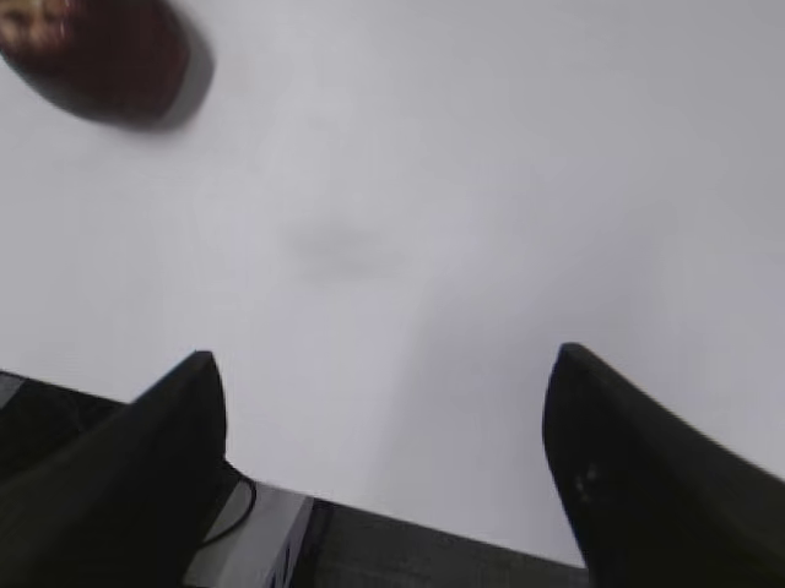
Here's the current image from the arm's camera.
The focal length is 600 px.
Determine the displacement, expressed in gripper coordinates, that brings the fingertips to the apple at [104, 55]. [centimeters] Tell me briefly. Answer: You'd move 11.4 cm left, 5.1 cm up and 16.9 cm forward.
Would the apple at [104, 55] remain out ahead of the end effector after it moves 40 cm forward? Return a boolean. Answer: false
